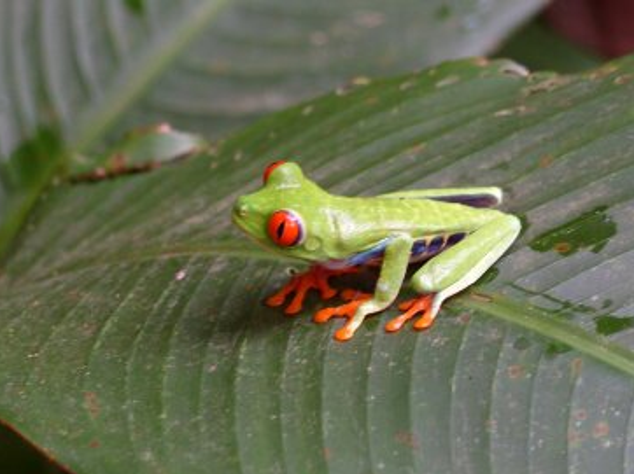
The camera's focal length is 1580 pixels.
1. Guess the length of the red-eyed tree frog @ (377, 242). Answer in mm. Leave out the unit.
51
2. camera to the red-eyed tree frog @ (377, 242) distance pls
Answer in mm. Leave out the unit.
296
